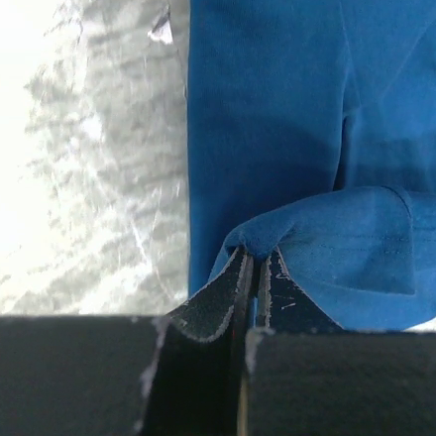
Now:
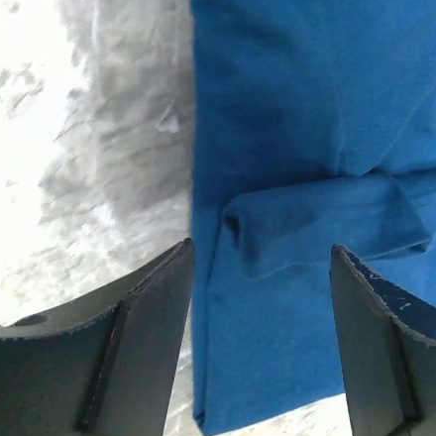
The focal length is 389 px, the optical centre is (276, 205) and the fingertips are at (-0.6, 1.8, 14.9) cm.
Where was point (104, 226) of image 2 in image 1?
[94, 141]
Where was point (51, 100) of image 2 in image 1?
out of view
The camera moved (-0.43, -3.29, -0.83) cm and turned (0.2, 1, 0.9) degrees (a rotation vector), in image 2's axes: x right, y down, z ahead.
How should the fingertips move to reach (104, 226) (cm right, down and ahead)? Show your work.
Same point in image 1: (94, 141)
Lens distortion: small
Without the rotation = (94, 141) rotated by (-0.2, -1, -0.9) degrees = (85, 145)
Shift in y = 145 - 226 = -81 px
Pixels from centre = 145 - 205 = -60 px
Depth = (focal length × move down - pixels from centre × move ahead) / shift = (389 × (-3.29) - (-60) × (-0.83)) / (-81) = (-1279.81 - 49.8) / (-81) = -1329.61 / (-81) = 16.4 cm
Right of the camera = (x - centre x) × depth / focal length = (104 - 276) × 16.4 / 389 = -7.3 cm
Down from the camera = (y - centre y) × depth / focal length = (226 - 205) × 16.4 / 389 = 0.9 cm
From the fingertips = (right, down, depth) - fingertips = (-7.3, 0.9, 16.4) - (-0.6, 1.8, 14.9) = (-6.7, -0.9, 1.5) cm
Between the fingers? no
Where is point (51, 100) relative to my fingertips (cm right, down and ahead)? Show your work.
Same point in image 1: out of view, so can't triangulate
Estimated depth ≈ 13.6 cm
Right of the camera = (x - centre x) × depth / focal length = (51 - 276) × 13.6 / 389 = -7.9 cm
Down from the camera = (y - centre y) × depth / focal length = (100 - 205) × 13.6 / 389 = -3.7 cm
From the fingertips = (right, down, depth) - fingertips = (-7.9, -3.7, 13.6) - (-0.6, 1.8, 14.9) = (-7.3, -5.5, -1.3) cm
Between the fingers? no
